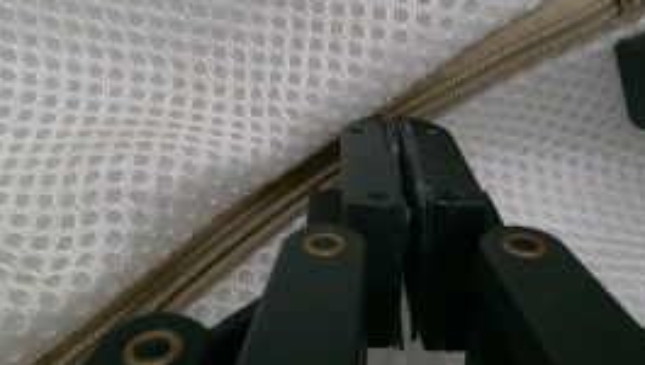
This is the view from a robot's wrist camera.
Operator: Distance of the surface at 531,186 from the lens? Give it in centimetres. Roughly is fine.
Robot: 11
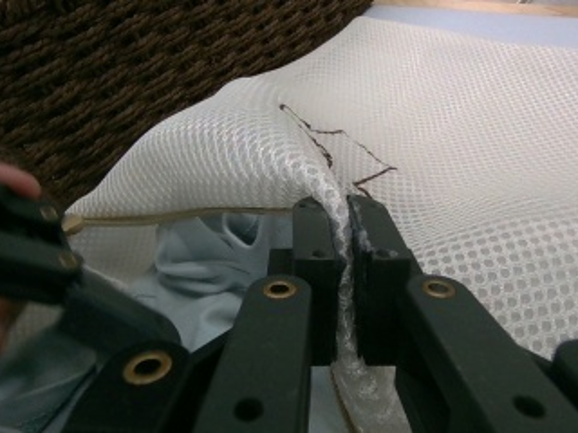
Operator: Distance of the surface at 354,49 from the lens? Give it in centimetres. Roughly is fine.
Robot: 33
